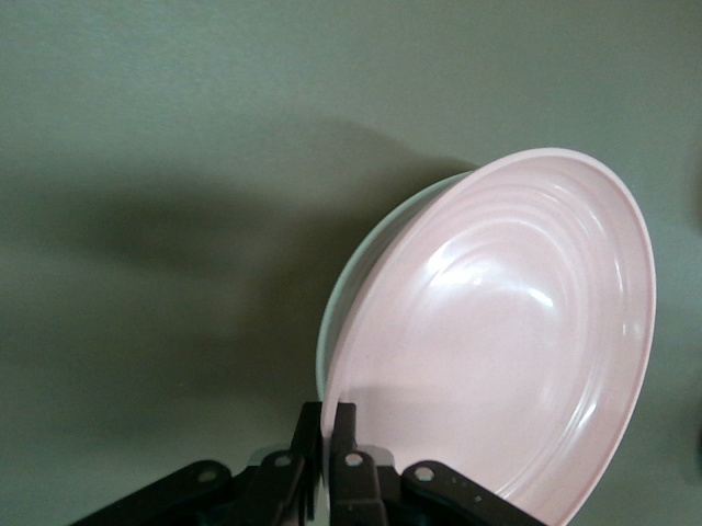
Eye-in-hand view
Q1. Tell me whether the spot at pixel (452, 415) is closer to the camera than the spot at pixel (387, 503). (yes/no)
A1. no

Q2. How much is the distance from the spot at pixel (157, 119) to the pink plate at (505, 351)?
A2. About 18.6 cm, straight-line.

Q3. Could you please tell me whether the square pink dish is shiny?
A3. The pink dish is shiny, but it is round rather than square.

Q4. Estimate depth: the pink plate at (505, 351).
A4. Approximately 20.2 cm.

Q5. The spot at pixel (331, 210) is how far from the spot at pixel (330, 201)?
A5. 0.5 cm or so.

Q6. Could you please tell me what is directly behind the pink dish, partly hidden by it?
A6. A pale green dish

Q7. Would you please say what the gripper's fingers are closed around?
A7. The rim of the pink dish

